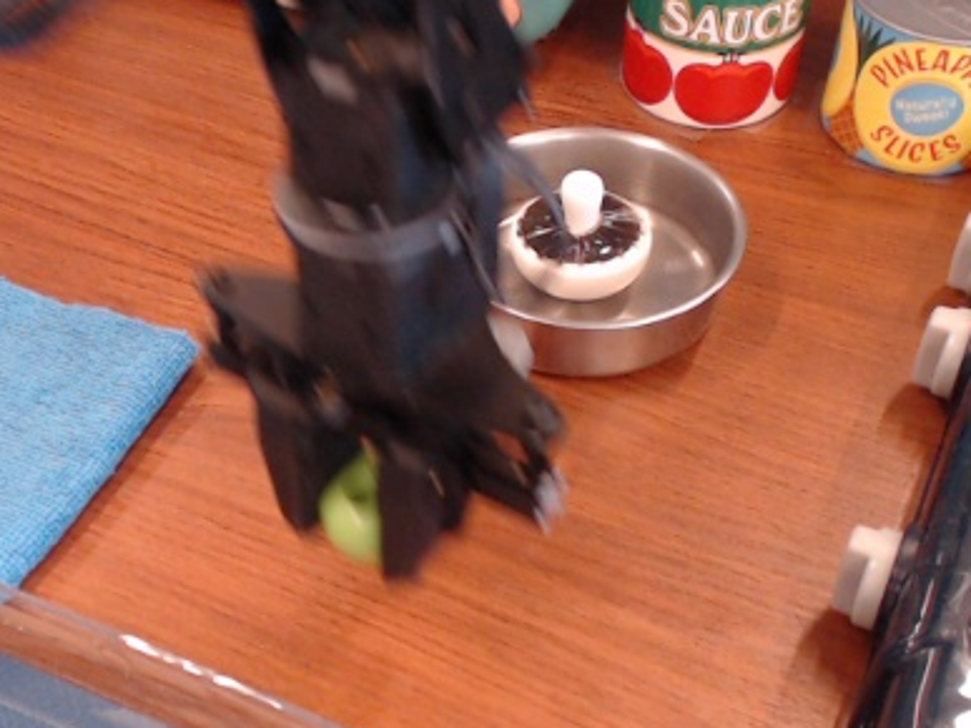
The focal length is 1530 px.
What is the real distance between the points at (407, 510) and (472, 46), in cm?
11.5
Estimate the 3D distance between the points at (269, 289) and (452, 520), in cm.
7.7
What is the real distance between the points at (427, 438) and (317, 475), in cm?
4.6
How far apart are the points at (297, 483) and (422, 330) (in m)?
0.06
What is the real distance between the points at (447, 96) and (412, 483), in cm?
9.9
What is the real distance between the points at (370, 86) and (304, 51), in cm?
1.9
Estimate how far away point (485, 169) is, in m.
0.34
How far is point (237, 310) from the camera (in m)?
0.37
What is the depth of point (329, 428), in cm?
38.7
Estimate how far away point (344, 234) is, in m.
0.32
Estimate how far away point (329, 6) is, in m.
0.28
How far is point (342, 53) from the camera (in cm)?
30.6
